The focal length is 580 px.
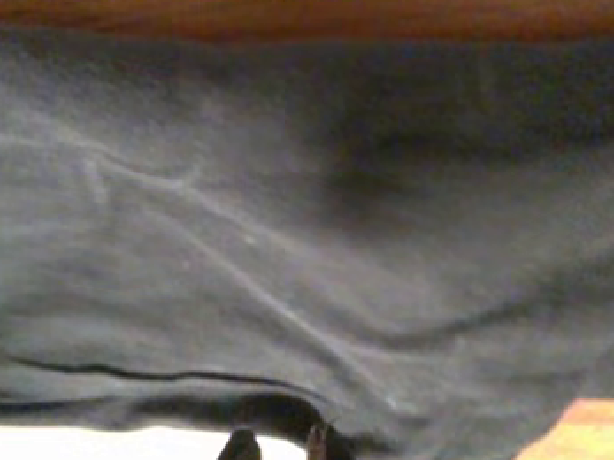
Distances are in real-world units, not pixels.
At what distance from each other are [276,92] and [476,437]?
118 mm

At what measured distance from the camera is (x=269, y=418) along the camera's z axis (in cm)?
16.7

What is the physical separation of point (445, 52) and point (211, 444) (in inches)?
5.54

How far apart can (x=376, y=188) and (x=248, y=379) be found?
70 mm

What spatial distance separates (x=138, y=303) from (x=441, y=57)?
0.09 m

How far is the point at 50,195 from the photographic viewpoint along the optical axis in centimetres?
13.1

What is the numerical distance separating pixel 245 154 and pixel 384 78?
0.103 feet

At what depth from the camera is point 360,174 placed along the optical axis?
12.0 cm

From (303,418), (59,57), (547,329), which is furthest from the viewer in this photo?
(303,418)

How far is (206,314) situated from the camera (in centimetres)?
14.8

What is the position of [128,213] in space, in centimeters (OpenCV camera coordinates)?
(-4.2, -0.4, 13.4)

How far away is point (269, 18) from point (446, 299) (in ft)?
0.24

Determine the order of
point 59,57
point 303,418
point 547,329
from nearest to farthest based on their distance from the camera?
point 59,57
point 547,329
point 303,418

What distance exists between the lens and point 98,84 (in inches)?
4.39

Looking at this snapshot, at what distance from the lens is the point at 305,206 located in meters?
0.12

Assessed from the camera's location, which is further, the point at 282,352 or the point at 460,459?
the point at 460,459

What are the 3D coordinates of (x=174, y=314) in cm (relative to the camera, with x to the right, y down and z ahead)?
(-3.5, 2.2, 14.9)

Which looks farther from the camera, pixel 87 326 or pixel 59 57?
pixel 87 326

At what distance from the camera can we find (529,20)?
115 mm

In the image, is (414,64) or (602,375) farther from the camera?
(602,375)

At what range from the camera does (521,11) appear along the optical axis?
11.5 cm

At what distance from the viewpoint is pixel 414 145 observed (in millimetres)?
118

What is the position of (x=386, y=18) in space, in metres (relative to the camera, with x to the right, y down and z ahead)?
(0.015, -0.041, 0.116)
